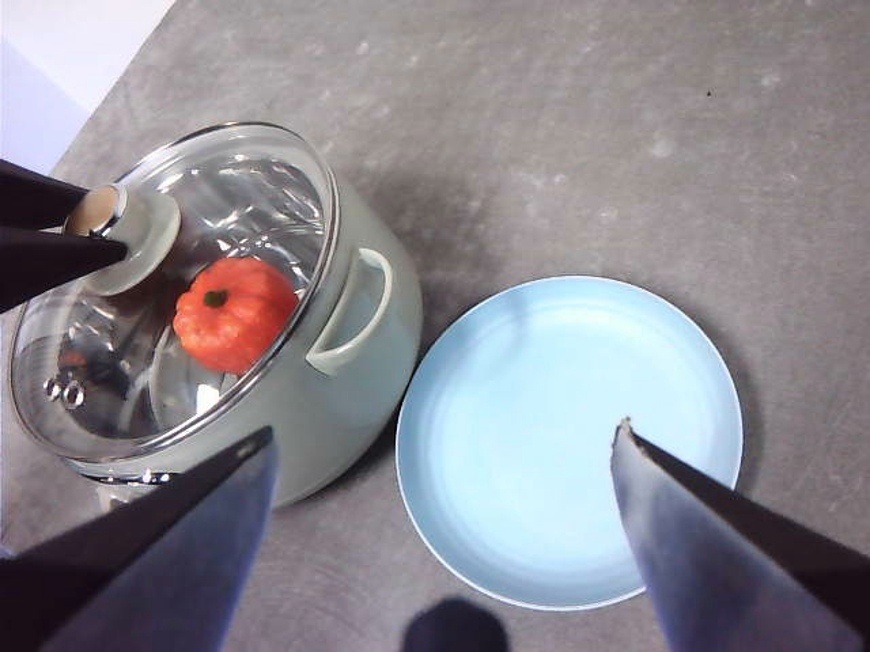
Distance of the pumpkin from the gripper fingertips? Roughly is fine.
0.29 m
